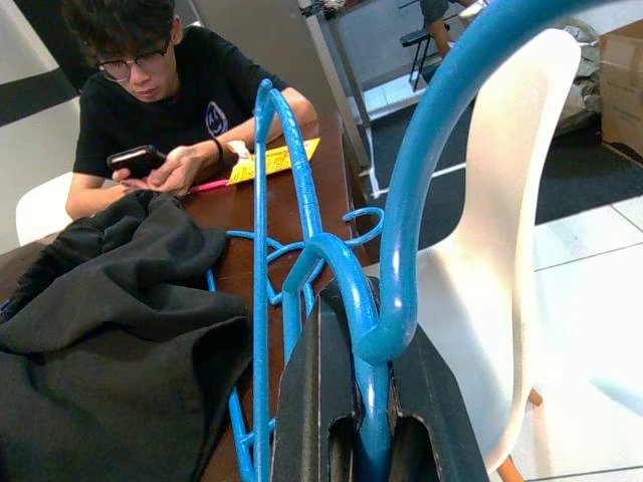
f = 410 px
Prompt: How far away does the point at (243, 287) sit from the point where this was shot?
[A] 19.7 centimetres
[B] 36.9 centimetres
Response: [B]

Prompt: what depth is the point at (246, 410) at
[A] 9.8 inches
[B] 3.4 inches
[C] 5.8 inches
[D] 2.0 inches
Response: [A]

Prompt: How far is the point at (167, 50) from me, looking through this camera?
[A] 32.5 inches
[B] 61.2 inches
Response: [A]

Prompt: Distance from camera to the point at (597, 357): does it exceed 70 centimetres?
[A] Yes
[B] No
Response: [A]

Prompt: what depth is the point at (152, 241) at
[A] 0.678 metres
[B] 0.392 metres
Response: [B]

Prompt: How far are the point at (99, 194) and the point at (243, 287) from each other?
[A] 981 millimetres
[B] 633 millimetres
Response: [B]

